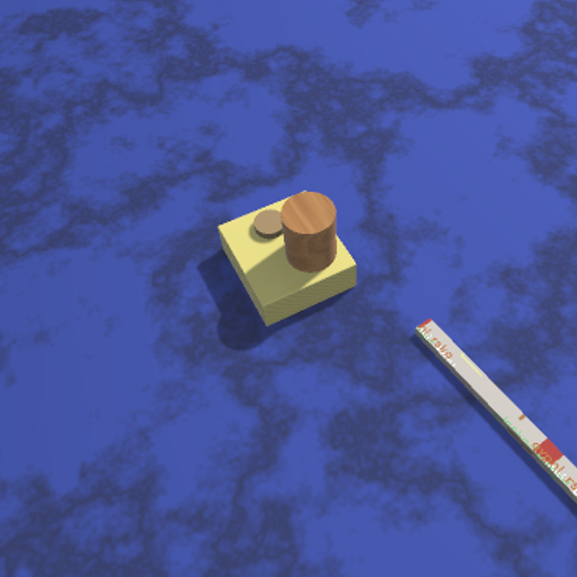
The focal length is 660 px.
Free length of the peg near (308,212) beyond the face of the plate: 4.7 centimeters
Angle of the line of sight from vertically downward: 34°
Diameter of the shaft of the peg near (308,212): 3.9 centimeters
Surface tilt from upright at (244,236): 90°
